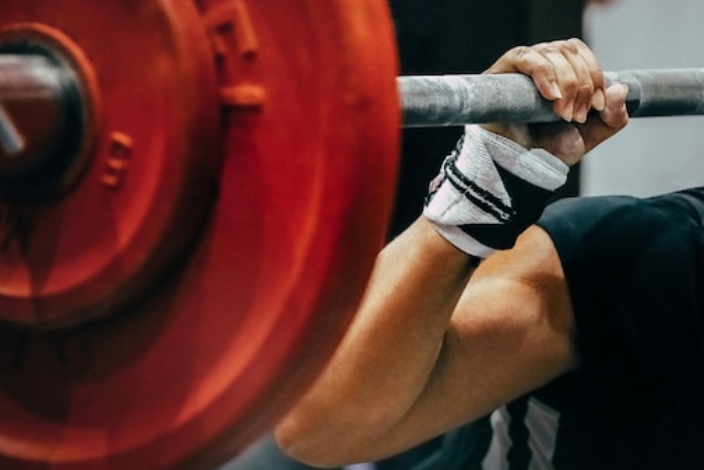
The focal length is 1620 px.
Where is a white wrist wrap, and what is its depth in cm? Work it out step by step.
Position in the image: (490, 190)
Opposite edges: (436, 227), (549, 153)
Size in pixels = sqrt((549 - 436)^2 + (227 - 153)^2) = 135 px
Real size ≈ 10.5 cm
Depth = focal length * real size / size in pixels = 1620 * 10.5 / 135 = 126.0 cm
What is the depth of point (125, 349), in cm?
101.2
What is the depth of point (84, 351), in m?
1.02
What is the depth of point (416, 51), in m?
1.68
